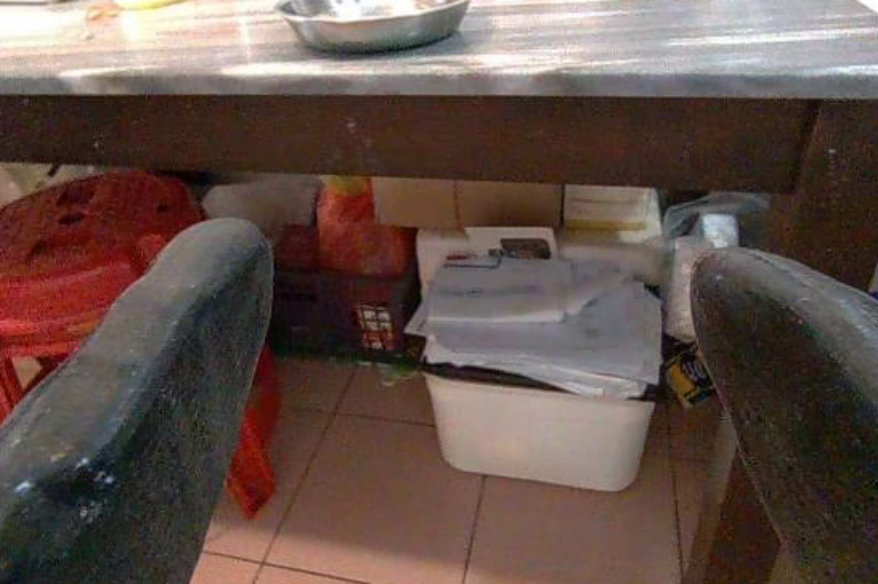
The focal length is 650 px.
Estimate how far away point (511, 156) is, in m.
0.487
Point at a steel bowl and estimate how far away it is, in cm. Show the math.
Location: (386, 21)
Endpoints: (291, 25), (470, 4)
Apparent size = sqrt((470 - 291)^2 + (25 - 4)^2) = 180 px
True size: about 13.4 cm
Depth = focal length * true size / apparent size = 650 * 13.4 / 180 = 48.4 cm
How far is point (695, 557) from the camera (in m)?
0.716
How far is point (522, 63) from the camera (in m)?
0.433
